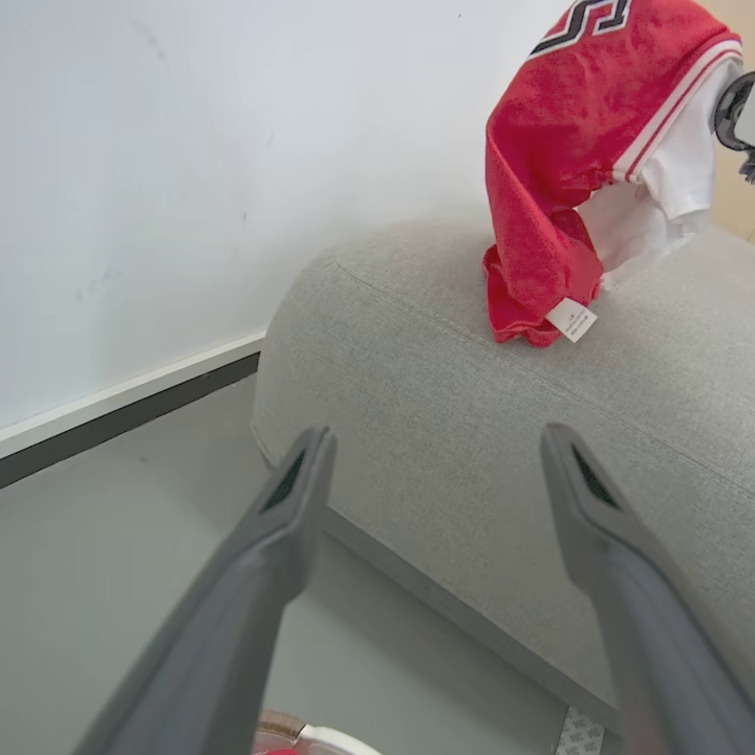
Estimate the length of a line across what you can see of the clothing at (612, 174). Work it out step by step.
Actual size ≈ 14.6 cm
Edge pixels: (486, 145), (708, 197)
Size in pixels = √((708 - 486)² + (197 - 145)²) = 228 px
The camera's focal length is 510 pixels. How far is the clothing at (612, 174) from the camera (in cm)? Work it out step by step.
Distance = focal length × actual size / size in pixels = 510 × 14.6 / 228 = 32.7 cm
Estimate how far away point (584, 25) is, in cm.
29.9
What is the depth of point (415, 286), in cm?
42.6
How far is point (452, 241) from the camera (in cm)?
48.2
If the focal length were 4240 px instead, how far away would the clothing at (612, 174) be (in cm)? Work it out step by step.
Distance = focal length × actual size / size in pixels = 4240 × 14.6 / 228 = 271.5 cm
